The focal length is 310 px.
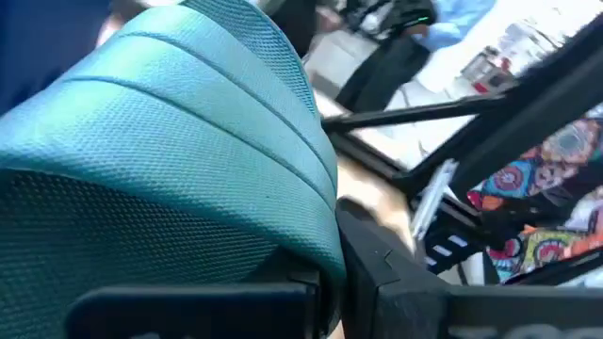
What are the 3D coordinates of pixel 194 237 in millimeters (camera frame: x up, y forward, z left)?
(-26, 119, 43)

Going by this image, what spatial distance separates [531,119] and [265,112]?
0.532 metres

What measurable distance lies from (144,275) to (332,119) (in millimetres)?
480

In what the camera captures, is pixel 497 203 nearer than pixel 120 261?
No

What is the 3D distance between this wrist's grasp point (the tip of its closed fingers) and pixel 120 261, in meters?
0.078

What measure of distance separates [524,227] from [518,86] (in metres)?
0.324

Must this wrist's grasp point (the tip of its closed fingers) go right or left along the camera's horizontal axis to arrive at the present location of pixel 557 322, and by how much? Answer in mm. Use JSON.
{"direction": "right", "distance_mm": 19}

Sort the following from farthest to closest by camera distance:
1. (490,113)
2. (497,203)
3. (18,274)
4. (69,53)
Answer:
(497,203), (490,113), (69,53), (18,274)

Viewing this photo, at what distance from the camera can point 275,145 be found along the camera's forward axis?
0.258 ft

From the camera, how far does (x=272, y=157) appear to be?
76 mm

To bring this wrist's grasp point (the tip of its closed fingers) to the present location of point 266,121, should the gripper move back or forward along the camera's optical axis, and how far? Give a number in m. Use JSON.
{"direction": "back", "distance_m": 0.029}

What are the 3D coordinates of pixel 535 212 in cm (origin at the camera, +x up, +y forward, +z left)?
(-8.0, 60.2, -46.3)

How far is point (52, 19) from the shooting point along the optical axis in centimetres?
23.3

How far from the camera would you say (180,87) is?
0.222 feet

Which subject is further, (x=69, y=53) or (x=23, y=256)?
(x=69, y=53)

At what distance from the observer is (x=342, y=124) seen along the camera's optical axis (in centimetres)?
55.6

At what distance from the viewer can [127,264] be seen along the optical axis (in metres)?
0.111

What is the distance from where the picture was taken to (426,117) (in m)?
0.522

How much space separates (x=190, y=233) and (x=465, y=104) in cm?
50.3

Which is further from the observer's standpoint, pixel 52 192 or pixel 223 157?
pixel 52 192

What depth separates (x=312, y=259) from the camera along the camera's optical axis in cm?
6.7

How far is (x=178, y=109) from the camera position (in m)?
0.065

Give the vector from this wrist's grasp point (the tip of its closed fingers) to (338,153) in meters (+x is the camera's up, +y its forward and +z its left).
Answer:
(0.056, 0.471, -0.056)

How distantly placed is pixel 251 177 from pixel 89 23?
12.06 inches

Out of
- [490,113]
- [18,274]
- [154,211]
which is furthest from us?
[490,113]

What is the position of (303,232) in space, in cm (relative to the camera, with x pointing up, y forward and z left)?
(-1.3, 6.9, 0.0)

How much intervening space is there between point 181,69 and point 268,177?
32mm
